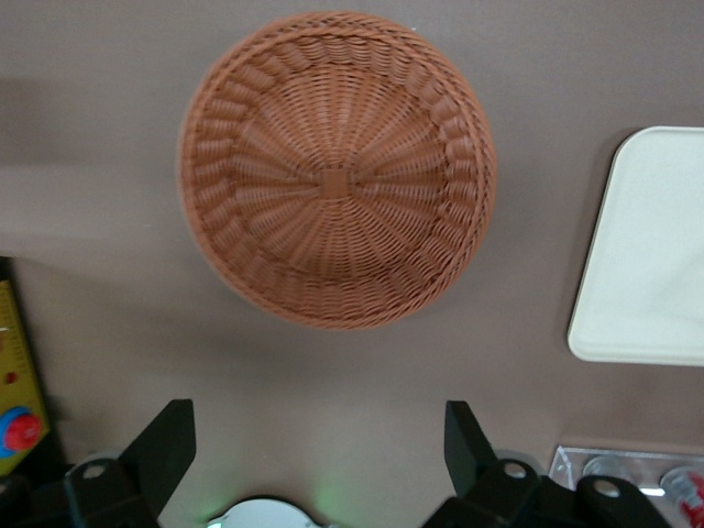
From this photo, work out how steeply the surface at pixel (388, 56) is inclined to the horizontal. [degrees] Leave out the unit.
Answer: 64
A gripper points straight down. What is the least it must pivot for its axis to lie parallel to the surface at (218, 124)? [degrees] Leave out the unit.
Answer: 29
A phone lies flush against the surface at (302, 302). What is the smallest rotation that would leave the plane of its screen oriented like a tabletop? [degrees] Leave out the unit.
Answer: 57
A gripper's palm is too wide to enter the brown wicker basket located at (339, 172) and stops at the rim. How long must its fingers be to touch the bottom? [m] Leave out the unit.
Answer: 0.050
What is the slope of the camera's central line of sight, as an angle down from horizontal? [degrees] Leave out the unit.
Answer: 67
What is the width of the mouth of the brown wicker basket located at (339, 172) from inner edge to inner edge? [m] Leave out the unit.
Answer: 0.275
